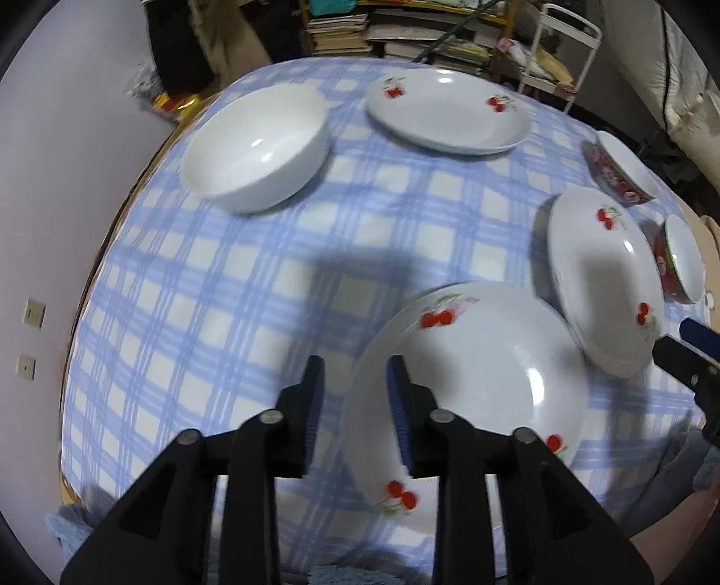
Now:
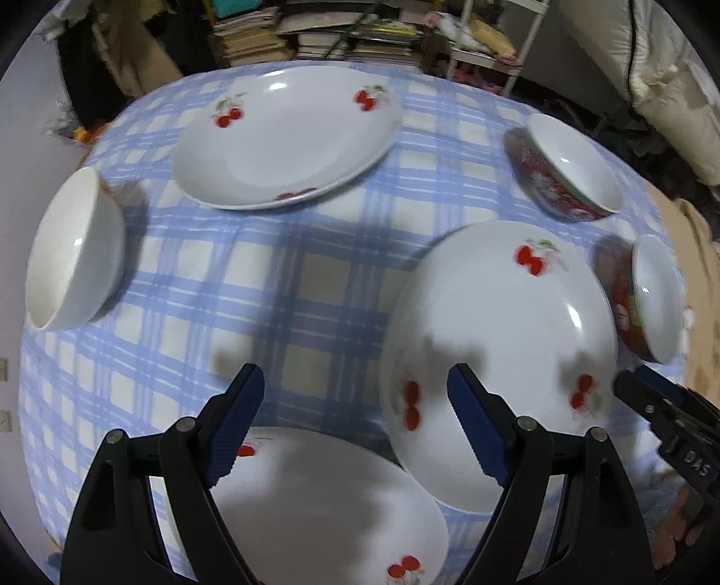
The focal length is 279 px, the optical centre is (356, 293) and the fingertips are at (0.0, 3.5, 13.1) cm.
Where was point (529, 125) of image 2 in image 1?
[599, 137]
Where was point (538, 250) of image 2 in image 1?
[609, 213]
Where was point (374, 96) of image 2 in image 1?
[503, 103]
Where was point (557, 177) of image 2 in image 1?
[618, 170]
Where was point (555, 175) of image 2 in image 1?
[616, 168]
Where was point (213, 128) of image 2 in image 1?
[384, 95]
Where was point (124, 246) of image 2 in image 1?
[324, 160]
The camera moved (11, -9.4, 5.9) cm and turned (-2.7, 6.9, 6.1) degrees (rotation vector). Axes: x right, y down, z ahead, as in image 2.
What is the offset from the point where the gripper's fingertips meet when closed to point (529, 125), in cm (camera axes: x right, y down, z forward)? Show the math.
Match in image 1: (599, 137)
Lens distortion: too large to triangulate
Estimated depth ≈ 16.1 cm
Right of the camera ≈ 14.0 cm
Down from the camera ≈ -13.5 cm
From the fingertips = (right, down, depth) - fingertips = (14.0, -13.5, 16.1) - (0.0, 3.5, 13.1) = (14.0, -17.0, 3.0) cm
Between the fingers? no
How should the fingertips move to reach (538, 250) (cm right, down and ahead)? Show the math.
Match in image 1: (609, 213)
Lens distortion: too large to triangulate
Estimated depth ≈ 16.5 cm
Right of the camera ≈ 12.9 cm
Down from the camera ≈ -3.0 cm
From the fingertips = (right, down, depth) - fingertips = (12.9, -3.0, 16.5) - (0.0, 3.5, 13.1) = (12.9, -6.5, 3.4) cm
Between the fingers? no
